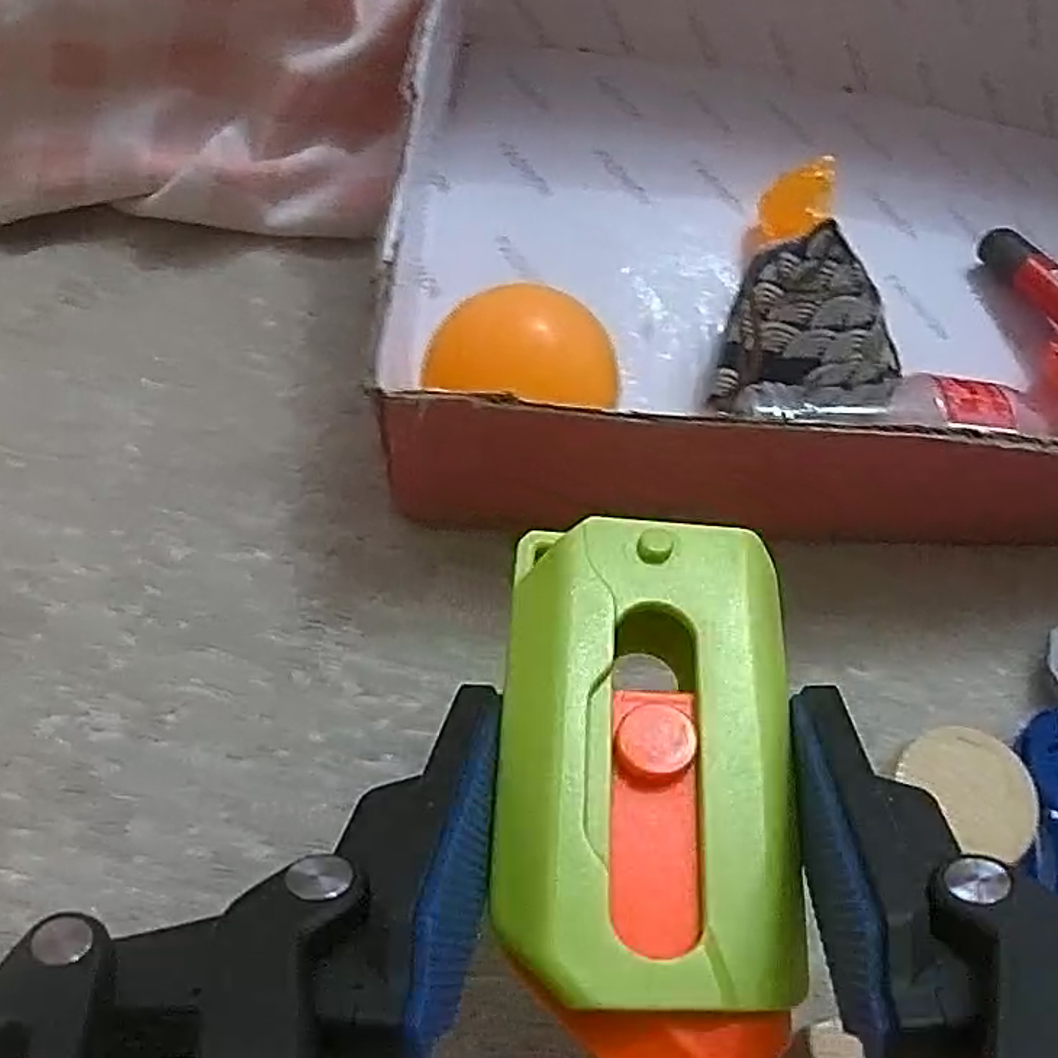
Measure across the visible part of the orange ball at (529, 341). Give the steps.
Real size ≈ 3.5 cm
Edge pixels: (433, 330), (615, 352)
Size in the image = √((615 - 433)² + (352 - 330)²) = 183 px
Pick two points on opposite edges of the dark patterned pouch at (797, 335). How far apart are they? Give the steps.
Real size ≈ 3.2 cm
Edge pixels: (786, 241), (804, 390)
Size in the image = √((804 - 786)² + (390 - 241)²) = 150 px
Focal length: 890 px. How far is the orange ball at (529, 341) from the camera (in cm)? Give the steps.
Depth = focal length × real size / size in the image = 890 × 3.5 / 183 = 17.0 cm
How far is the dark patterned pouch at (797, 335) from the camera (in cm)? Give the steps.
Depth = focal length × real size / size in the image = 890 × 3.2 / 150 = 19.0 cm
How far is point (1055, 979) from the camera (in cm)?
6.1
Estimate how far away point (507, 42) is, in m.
0.250
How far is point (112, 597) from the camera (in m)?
0.151
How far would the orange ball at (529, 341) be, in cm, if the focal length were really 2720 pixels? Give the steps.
Depth = focal length × real size / size in the image = 2720 × 3.5 / 183 = 52.0 cm
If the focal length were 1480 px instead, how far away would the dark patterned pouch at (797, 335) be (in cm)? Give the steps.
Depth = focal length × real size / size in the image = 1480 × 3.2 / 150 = 31.6 cm
